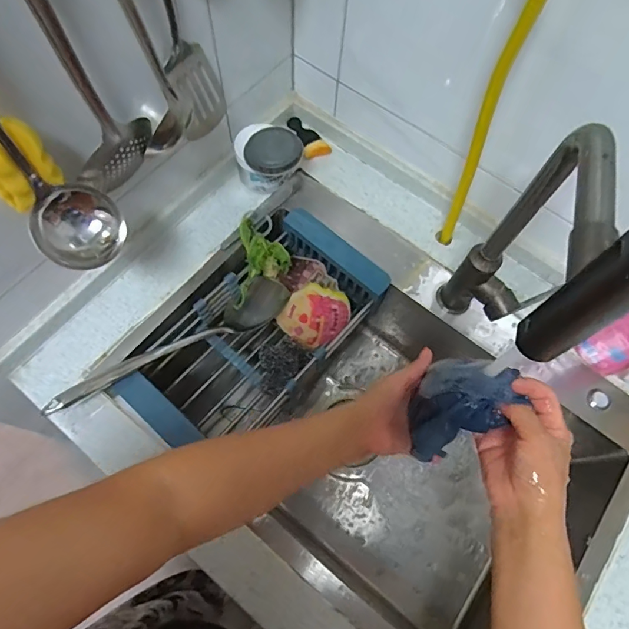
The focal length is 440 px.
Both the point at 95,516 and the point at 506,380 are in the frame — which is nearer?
the point at 95,516

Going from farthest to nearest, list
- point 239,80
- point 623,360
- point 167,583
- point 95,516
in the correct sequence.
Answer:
point 167,583, point 239,80, point 623,360, point 95,516

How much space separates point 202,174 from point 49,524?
532mm

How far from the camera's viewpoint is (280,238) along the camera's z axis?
2.335 ft

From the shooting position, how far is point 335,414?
42.8cm

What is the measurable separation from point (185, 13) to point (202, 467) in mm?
474

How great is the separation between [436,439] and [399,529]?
339 mm

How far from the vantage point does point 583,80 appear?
0.491m

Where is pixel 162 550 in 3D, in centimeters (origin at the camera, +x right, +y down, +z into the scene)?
(-11.0, 17.1, 32.0)

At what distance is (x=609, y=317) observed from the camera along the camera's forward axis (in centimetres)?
25.9

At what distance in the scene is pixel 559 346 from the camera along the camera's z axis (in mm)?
302

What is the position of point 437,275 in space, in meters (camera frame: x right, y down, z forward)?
(0.186, -0.059, 0.665)

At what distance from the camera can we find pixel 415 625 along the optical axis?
66.4 centimetres

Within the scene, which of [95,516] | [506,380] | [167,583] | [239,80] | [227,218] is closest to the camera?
[95,516]

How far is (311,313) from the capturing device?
0.671m

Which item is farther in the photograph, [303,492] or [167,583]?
[167,583]

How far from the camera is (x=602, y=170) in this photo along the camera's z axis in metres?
0.302

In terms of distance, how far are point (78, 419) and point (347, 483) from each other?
421 mm

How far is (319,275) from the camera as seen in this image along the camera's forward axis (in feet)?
2.314

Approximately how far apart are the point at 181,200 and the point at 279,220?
152 mm

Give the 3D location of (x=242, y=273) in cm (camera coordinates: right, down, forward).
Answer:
(-11.1, -6.3, 68.6)

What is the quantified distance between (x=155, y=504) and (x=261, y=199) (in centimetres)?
50.7

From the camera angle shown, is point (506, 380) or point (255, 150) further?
point (255, 150)
